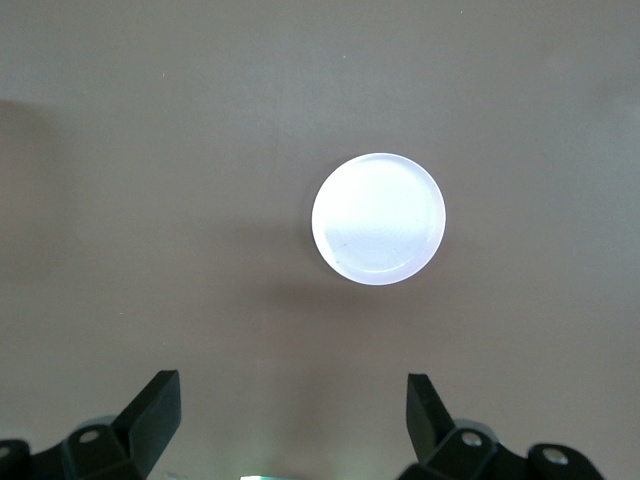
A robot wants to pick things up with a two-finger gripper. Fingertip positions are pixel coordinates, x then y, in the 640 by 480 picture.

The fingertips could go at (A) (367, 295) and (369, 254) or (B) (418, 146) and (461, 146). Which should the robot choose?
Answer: A

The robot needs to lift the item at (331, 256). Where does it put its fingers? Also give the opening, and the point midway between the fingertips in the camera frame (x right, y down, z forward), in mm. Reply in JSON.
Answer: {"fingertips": [[309, 185], [346, 212]], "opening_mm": 64, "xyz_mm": [7, -59, 539]}

